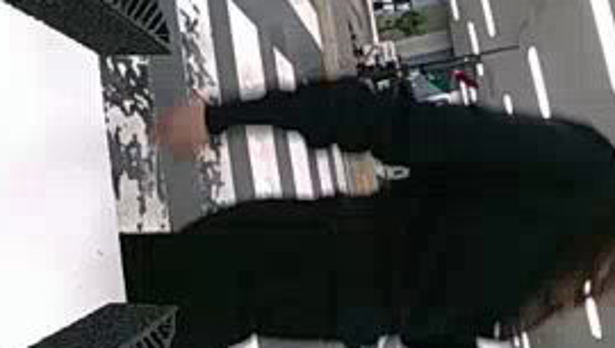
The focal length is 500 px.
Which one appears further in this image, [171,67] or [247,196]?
[247,196]

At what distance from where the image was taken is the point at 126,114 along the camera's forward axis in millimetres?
2002

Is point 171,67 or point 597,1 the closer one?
point 171,67

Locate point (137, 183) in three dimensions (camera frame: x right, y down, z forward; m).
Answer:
(-0.648, 0.036, 1.977)

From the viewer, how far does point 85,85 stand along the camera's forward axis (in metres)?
0.570

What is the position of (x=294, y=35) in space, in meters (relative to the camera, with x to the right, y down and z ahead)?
(-0.118, -1.458, 5.236)

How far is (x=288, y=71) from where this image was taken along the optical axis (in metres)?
4.634

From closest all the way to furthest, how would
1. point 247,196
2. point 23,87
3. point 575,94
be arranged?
point 23,87
point 247,196
point 575,94

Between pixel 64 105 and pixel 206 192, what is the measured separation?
2.006 metres

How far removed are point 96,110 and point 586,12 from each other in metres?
4.656

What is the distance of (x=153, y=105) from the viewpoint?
220.5 centimetres

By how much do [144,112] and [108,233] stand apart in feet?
5.480

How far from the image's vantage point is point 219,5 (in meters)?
3.239

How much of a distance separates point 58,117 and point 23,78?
0.048 meters

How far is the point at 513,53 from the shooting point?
7297 millimetres

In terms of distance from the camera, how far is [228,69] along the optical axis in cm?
316.6

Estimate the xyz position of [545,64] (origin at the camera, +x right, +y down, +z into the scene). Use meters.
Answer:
(2.840, -1.307, 5.653)

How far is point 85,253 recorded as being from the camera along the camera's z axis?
20.23 inches

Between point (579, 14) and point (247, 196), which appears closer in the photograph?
point (247, 196)

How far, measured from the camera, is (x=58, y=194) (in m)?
0.495

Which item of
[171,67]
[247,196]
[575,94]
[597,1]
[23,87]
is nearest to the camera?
[23,87]

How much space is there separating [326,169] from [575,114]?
2684 mm

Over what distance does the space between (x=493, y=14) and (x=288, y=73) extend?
5149 mm
